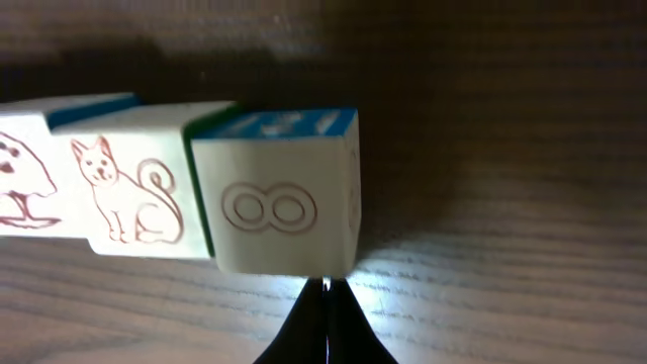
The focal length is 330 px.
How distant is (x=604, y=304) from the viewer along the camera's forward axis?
3.60 inches

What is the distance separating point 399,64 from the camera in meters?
0.078

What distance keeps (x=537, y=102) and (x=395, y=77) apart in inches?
1.31

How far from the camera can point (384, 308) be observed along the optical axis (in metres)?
0.104

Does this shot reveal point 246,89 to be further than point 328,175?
Yes

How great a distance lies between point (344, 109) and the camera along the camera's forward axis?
8.2 centimetres

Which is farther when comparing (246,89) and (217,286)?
(217,286)

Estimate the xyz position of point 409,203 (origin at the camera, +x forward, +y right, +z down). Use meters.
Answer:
(0.090, 0.025, 0.006)

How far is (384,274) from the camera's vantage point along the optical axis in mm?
100

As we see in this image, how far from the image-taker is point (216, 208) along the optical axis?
0.210 feet

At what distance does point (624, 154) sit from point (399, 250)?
59 millimetres

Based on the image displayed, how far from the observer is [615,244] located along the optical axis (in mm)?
85

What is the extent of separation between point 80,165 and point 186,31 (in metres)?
0.041

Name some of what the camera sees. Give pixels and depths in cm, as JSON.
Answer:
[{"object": "end block", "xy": [285, 197], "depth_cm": 6.1}]

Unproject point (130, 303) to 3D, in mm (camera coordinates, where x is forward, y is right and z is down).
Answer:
(122, -71, 46)

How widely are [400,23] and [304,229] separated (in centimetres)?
5.1

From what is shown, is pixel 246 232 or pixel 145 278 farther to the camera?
pixel 145 278

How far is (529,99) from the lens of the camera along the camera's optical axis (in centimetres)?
7.6
